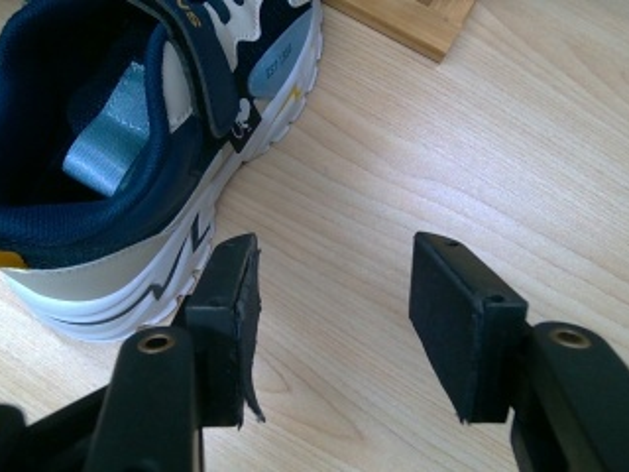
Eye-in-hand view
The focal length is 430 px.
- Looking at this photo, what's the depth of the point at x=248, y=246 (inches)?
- approx. 4.0 inches
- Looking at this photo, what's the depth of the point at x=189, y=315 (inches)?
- approx. 2.9 inches
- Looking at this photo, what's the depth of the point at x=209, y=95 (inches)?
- approx. 5.6 inches
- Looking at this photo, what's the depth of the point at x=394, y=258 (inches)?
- approx. 8.5 inches
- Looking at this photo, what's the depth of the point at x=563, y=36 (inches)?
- approx. 9.5 inches
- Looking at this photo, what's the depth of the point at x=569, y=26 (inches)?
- approx. 9.6 inches
